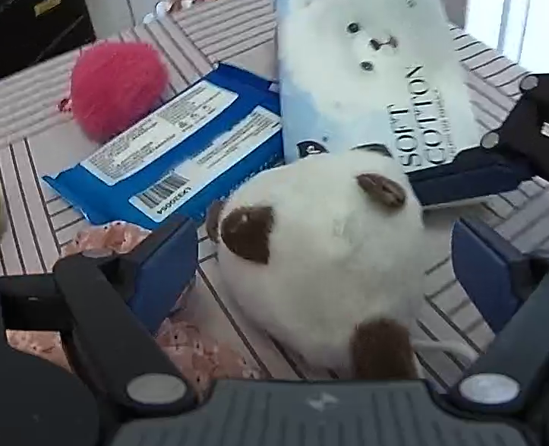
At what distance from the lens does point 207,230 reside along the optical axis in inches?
10.05

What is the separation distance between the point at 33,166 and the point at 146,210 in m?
0.097

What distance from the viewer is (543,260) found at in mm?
107

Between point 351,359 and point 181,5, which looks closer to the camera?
point 351,359

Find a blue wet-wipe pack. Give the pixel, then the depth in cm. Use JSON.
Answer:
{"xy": [172, 157], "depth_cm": 28.1}

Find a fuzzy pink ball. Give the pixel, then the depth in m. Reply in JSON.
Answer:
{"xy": [119, 89], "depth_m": 0.296}

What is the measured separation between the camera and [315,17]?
28.5 centimetres

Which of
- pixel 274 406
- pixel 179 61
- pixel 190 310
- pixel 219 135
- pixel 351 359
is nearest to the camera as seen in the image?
pixel 274 406

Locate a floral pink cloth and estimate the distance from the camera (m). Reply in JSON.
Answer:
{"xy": [195, 347], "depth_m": 0.191}

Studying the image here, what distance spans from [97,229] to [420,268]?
124 millimetres

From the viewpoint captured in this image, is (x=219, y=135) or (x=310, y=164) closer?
(x=310, y=164)

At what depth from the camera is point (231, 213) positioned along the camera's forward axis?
183mm

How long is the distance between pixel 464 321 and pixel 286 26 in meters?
0.172

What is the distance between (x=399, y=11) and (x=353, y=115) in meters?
0.075

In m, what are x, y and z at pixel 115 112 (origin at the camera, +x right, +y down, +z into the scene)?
(-0.087, -0.057, 0.297)

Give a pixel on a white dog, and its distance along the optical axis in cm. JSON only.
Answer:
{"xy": [329, 251], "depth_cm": 17.0}

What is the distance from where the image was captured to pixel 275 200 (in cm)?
18.0

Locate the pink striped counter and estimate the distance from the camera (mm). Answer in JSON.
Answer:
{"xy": [13, 157], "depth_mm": 309}

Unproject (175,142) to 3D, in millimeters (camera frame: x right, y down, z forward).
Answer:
(-51, -40, 288)

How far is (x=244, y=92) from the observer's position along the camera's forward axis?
0.311m

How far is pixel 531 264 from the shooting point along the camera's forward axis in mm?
108

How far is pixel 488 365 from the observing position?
0.230 ft
